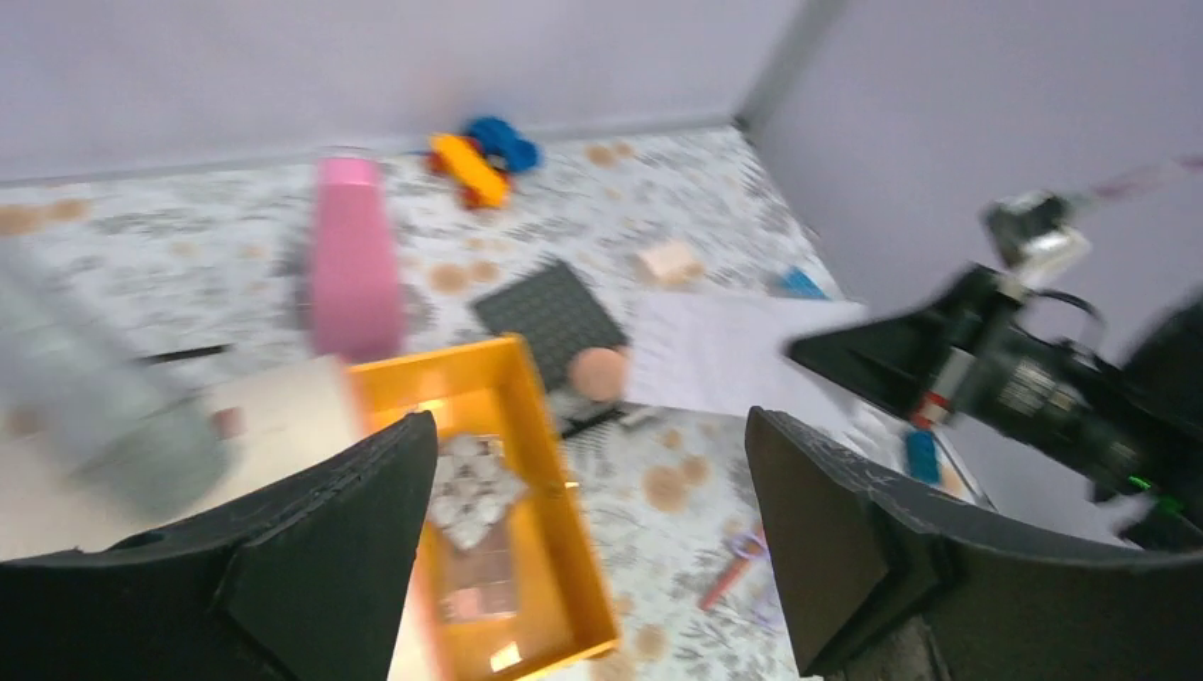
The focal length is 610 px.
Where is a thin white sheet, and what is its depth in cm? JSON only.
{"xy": [718, 348], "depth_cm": 40.6}
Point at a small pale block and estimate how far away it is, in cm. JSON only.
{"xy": [671, 264], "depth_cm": 71.8}
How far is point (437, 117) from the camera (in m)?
0.73
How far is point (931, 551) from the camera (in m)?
0.07
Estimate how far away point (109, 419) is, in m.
0.21
